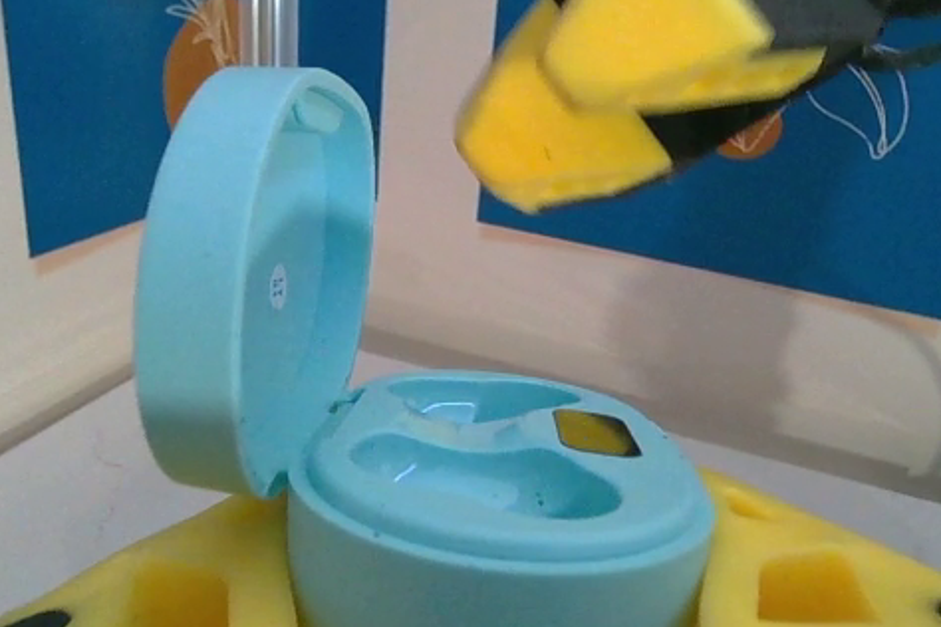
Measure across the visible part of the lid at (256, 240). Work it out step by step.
True span ≈ 3.6 cm
Opposite edges: (231, 490), (274, 68)
Apparent span = sqrt((274 - 231)^2 + (490 - 68)^2) = 424 px
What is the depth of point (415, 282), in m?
0.815
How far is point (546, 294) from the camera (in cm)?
76.3
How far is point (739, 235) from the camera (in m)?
0.678
